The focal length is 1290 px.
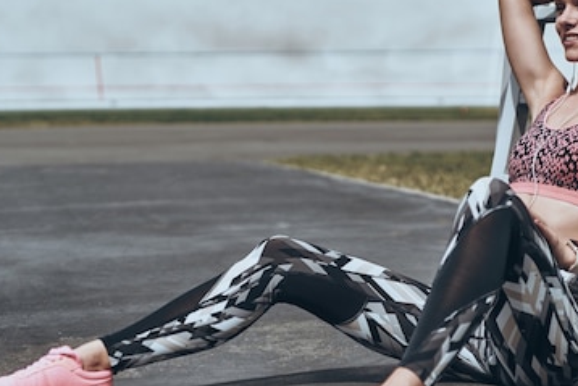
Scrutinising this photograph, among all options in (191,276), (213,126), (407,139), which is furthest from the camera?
(213,126)

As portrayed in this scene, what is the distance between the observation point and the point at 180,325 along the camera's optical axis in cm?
334

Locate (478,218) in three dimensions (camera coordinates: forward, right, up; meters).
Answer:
(2.98, 0.44, -0.06)

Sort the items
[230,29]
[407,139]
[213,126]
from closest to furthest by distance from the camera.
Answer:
[407,139] → [213,126] → [230,29]

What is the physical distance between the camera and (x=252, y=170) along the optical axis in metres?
12.7

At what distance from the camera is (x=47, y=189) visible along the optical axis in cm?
1096

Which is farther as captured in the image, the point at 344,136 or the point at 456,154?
the point at 344,136

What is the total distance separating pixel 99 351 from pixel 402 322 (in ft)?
2.65

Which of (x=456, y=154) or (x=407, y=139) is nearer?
(x=456, y=154)

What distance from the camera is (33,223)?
335 inches

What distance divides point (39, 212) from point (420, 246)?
10.9ft

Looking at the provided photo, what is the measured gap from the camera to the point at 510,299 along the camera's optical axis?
3.15 m

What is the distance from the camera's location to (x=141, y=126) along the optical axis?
23.5m

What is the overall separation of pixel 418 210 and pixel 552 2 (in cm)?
473

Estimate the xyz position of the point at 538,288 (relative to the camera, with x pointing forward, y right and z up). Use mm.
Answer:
(3102, 601, -230)

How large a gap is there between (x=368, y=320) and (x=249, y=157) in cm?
1148

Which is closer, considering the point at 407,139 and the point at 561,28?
the point at 561,28

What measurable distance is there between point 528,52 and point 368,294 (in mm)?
1000

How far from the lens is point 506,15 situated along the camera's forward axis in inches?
158

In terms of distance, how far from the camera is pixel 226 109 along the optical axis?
32.3 metres

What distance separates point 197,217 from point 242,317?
5325mm

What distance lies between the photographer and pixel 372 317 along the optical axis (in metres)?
3.45

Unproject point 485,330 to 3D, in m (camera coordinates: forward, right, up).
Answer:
(3.43, 0.52, -0.37)
